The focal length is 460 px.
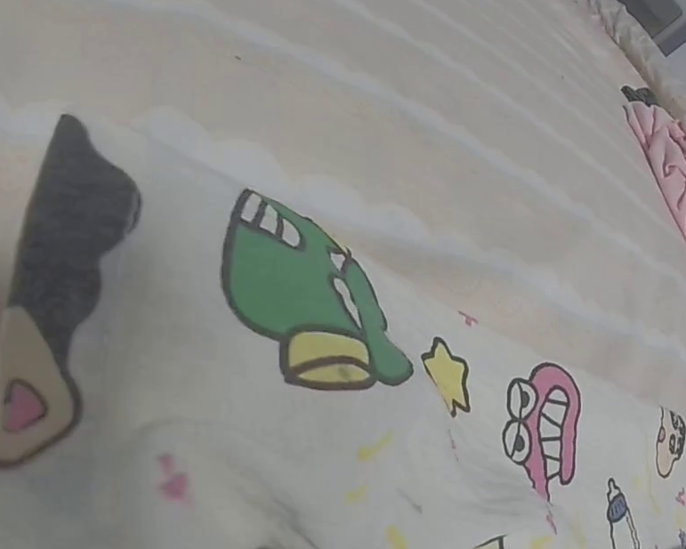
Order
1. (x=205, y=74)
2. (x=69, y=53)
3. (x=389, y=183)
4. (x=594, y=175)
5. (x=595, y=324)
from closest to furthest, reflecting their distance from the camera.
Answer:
1. (x=69, y=53)
2. (x=205, y=74)
3. (x=389, y=183)
4. (x=595, y=324)
5. (x=594, y=175)

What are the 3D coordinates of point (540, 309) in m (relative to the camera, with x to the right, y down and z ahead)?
(0.086, 0.012, 0.201)

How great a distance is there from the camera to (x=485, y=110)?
27.9 centimetres

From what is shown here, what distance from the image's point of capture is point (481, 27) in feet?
1.29

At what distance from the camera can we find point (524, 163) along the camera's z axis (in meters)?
0.27

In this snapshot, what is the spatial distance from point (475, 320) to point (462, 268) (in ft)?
0.07

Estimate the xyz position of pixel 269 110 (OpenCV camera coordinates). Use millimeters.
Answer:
(-23, -56, 158)

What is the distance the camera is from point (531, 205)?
0.25 m

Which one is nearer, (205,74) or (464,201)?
(205,74)

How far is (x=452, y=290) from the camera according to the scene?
16.6 cm

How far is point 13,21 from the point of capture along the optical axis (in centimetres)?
11.9

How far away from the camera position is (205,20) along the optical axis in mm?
169

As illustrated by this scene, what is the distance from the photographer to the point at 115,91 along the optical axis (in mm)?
125

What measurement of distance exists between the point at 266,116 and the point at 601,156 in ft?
1.22

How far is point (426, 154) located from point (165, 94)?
0.368 ft

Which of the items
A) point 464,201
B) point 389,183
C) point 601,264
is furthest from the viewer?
point 601,264

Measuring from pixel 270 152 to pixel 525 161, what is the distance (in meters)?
0.18

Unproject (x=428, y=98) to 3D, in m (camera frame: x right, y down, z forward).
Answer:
(0.044, -0.088, 0.238)

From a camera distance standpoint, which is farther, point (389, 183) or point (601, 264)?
point (601, 264)

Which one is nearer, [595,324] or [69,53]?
[69,53]

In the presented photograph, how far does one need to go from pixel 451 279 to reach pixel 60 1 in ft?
0.55

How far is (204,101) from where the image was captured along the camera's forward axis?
143 millimetres

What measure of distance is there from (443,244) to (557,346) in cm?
7.1
